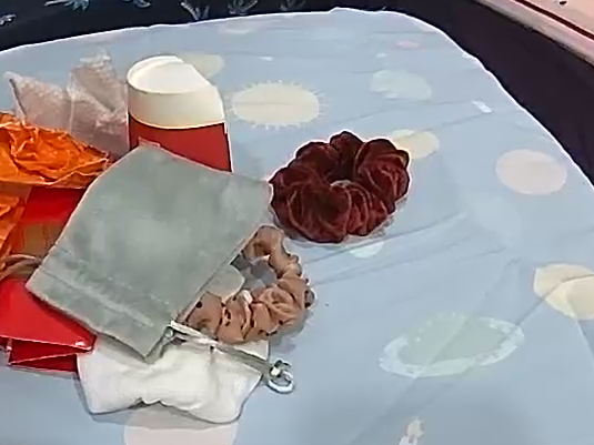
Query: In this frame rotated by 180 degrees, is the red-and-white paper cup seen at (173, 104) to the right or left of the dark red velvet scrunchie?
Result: right
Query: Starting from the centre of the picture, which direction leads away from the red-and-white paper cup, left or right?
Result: right
